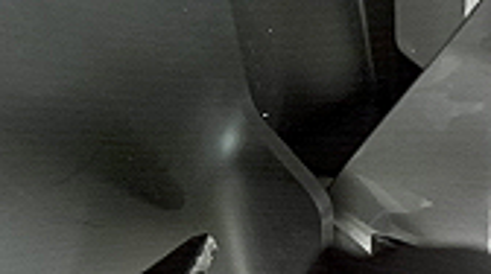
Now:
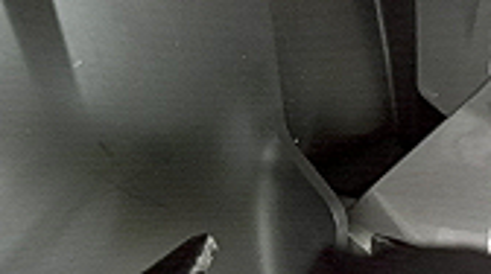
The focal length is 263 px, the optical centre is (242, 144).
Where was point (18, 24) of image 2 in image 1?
out of view
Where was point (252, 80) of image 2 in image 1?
[203, 43]
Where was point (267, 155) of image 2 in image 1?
[232, 139]
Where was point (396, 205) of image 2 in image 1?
[385, 184]
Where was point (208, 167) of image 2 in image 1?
[156, 162]
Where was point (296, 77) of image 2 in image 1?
[260, 38]
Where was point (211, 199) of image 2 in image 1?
[166, 201]
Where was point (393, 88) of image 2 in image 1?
[367, 46]
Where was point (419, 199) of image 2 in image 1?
[413, 176]
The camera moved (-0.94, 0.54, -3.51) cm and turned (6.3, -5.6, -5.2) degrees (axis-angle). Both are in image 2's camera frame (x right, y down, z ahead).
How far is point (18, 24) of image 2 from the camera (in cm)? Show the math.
Same point in image 1: out of view, so can't triangulate
Depth ≈ 10.8 cm
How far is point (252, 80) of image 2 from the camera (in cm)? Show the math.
Same point in image 1: (203, 43)
Lens distortion: small
With the camera's turn undone = (203, 43) rotated by (-6.3, 5.6, 5.2) degrees = (237, 74)
Disparity in x = 237 - 252 = -15 px
Pixels from centre = 237 - 242 = -5 px
Depth = (focal length × move right - pixels from centre × move ahead) / disparity = (263 × (-0.94) - (-5) × (-3.51)) / (-15) = (-247.22 - 17.55) / (-15) = -264.77 / (-15) = 17.7 cm
